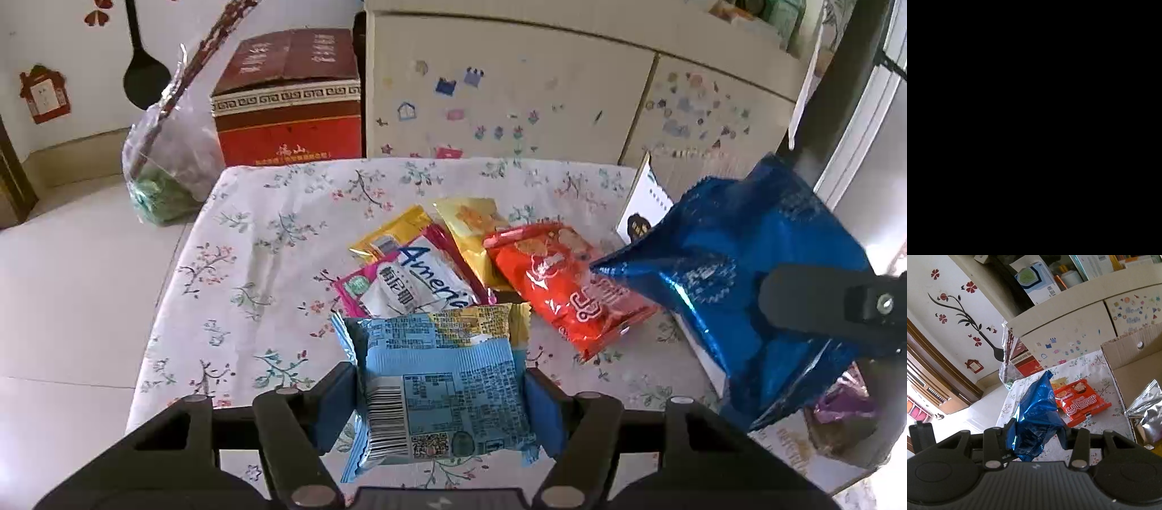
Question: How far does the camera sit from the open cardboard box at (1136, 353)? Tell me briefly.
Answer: Around 26.7 cm.

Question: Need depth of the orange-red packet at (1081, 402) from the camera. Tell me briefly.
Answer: Approximately 27.8 cm.

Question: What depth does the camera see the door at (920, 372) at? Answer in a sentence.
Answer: It's about 117.1 cm away.

